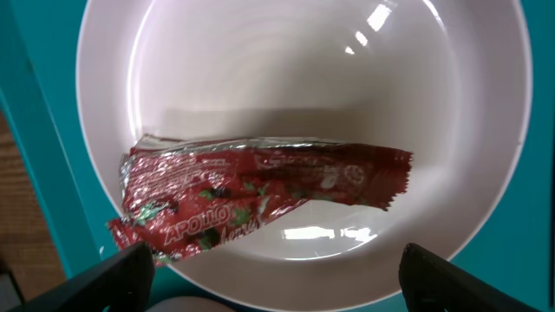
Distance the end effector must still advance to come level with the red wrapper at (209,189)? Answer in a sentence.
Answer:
Counting only the direction the gripper points, the red wrapper at (209,189) is ahead of the jaw tips by 3.7cm.
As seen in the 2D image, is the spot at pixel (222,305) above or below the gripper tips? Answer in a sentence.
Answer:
The spot at pixel (222,305) appears below the gripper tips in the 2D image.
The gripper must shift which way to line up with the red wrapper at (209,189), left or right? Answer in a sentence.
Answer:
Measured against the claw, the red wrapper at (209,189) lies left.
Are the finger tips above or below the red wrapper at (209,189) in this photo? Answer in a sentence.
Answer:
In the photo, the finger tips are below the red wrapper at (209,189).
